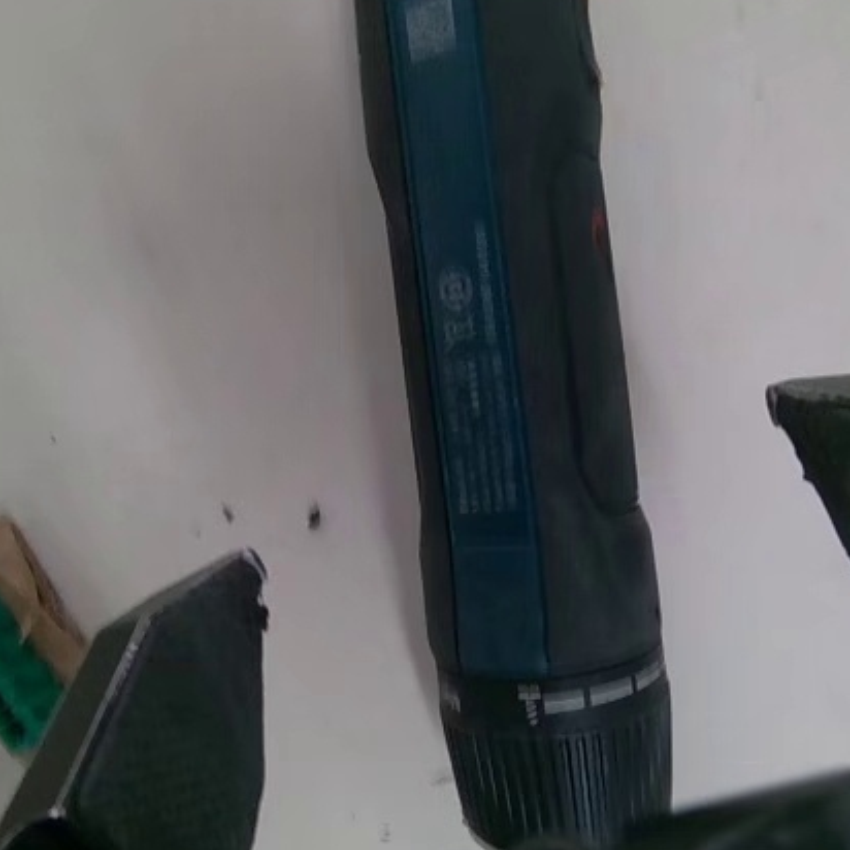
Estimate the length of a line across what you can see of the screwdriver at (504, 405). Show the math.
Actual span: about 3.3 cm
Endpoints: (411, 416), (628, 391)
Span in the image = sqrt((628 - 411)^2 + (416 - 391)^2) = 218 px
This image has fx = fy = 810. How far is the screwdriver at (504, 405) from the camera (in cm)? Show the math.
Depth = focal length * actual span / span in the image = 810 * 3.3 / 218 = 12.3 cm
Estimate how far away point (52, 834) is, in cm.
6.2
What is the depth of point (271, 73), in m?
0.14
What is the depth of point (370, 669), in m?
0.15
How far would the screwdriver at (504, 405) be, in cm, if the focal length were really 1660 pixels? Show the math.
Depth = focal length * actual span / span in the image = 1660 * 3.3 / 218 = 25.1 cm
